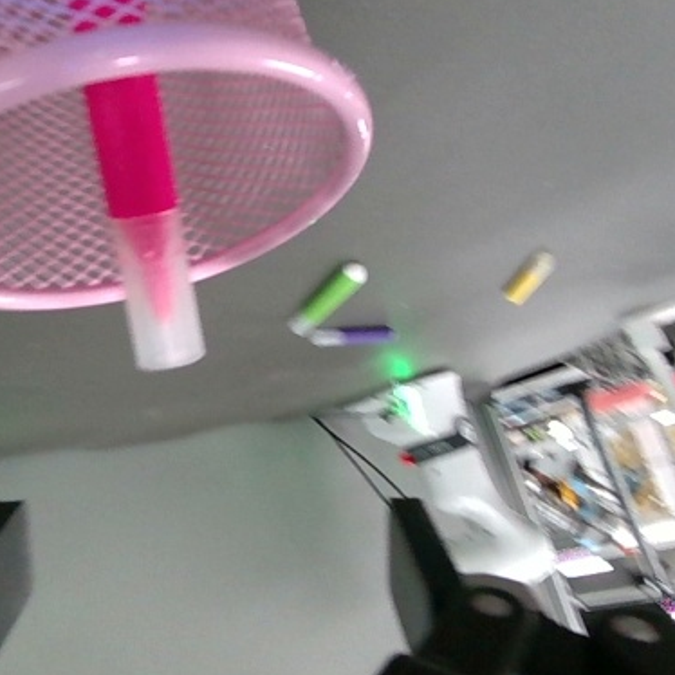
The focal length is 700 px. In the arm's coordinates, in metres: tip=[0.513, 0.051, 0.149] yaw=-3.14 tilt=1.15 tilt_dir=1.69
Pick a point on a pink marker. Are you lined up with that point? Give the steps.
Pink marker: at (123, 154)
Going straight down, the gripper lands at: (85, 40)
Error right in the image ≈ 0.005 m
Error up in the image ≈ 0.056 m (measured parallel to the ground, though from here the point appears below the landing spot)
Image right, in the arm's axes = (cos(yaw), sin(yaw)) = (cos(-3.14), sin(-3.14)) = (-1.000, -0.002)
Image up, in the arm's axes = (-sin(yaw), cos(yaw)) = (0.002, -1.000)
Move = error right · image right + error up · image up = 0.005 · (-1.000, -0.002) + 0.056 · (0.002, -1.000) = (-0.005, -0.056) m
Goal = tip + move = (0.513, 0.051) + (-0.005, -0.056) = (0.508, -0.005) m
Length of the move = √((-0.005)² + (-0.056)²) = 0.056 m
Lined up (within 0.02 m)? 0.056 ≥ 0.02, so no
